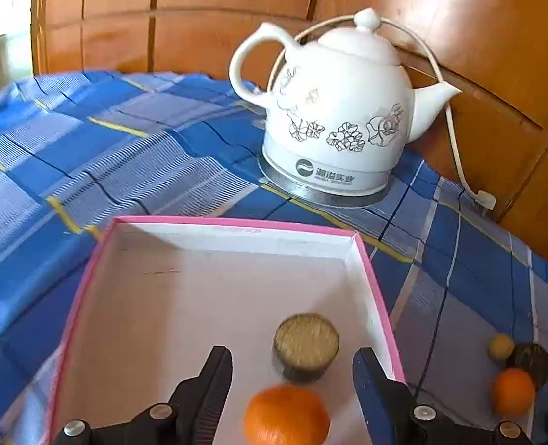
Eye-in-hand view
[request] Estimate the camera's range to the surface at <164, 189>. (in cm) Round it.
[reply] Roughly 27 centimetres.
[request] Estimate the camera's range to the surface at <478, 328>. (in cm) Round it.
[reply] Roughly 21 centimetres.
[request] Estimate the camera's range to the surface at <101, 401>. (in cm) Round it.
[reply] Roughly 13 centimetres.
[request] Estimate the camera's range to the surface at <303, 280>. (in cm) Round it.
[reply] Roughly 21 centimetres.
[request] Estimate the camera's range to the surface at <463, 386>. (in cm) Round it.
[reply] Roughly 16 centimetres.
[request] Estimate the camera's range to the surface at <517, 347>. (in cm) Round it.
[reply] Roughly 18 centimetres.
